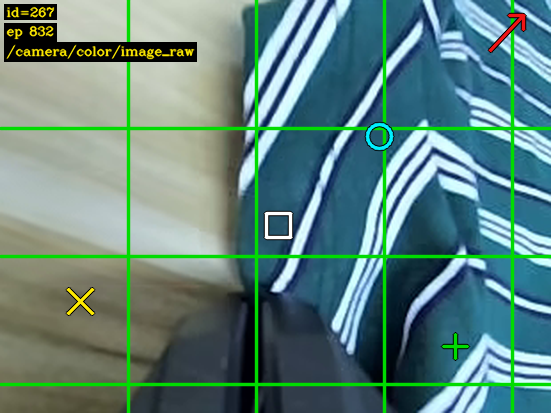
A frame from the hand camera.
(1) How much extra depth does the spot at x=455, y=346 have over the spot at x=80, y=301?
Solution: about 2.4 cm
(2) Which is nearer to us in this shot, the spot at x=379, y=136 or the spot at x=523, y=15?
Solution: the spot at x=379, y=136
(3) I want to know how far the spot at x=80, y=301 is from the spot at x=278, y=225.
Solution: about 3.8 cm
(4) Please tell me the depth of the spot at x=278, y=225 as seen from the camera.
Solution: about 10.0 cm
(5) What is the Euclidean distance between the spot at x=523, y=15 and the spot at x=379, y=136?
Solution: about 12.0 cm
